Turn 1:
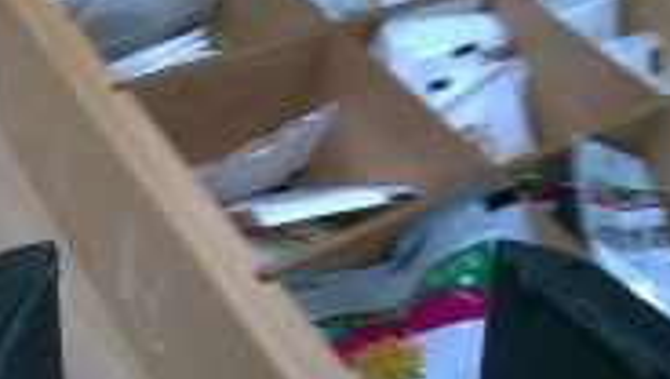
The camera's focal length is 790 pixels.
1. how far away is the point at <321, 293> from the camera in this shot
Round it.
7 inches
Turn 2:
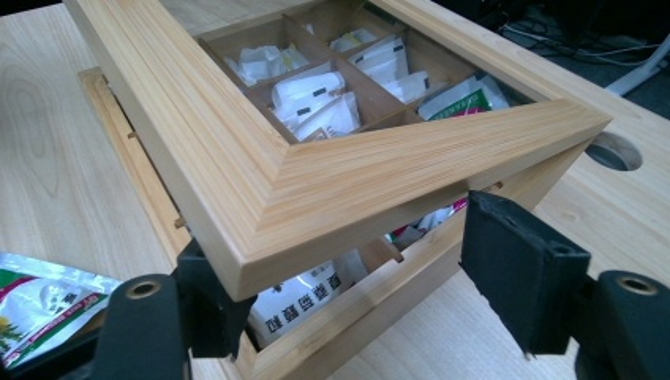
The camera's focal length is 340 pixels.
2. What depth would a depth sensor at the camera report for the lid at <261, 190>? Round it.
3 inches
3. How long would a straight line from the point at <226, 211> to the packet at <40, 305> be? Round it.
8 inches
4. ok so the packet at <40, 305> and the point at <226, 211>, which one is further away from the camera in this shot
The packet at <40, 305>
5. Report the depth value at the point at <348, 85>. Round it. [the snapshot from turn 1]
9 inches
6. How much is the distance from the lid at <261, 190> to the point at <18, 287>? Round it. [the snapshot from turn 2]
8 inches
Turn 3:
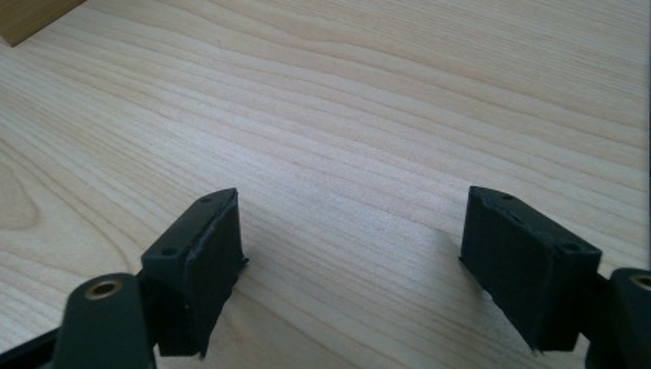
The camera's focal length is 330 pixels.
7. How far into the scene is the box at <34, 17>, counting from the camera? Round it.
6 inches
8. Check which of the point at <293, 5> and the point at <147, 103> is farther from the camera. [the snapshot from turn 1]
The point at <293, 5>
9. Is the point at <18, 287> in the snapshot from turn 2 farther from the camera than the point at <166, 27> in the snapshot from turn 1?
No
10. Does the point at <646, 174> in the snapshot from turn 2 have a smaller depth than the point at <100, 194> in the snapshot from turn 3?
No
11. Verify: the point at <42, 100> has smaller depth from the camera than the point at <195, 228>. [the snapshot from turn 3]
No
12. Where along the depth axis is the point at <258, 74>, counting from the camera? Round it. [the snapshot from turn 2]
10 inches
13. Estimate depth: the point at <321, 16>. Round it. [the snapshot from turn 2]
11 inches
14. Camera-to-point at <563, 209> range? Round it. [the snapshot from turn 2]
10 inches
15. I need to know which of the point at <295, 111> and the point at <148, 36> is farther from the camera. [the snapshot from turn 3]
The point at <148, 36>
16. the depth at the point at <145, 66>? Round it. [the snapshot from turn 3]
6 inches
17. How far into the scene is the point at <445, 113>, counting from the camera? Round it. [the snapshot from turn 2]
9 inches
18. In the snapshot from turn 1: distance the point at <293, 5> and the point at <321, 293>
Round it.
4 inches
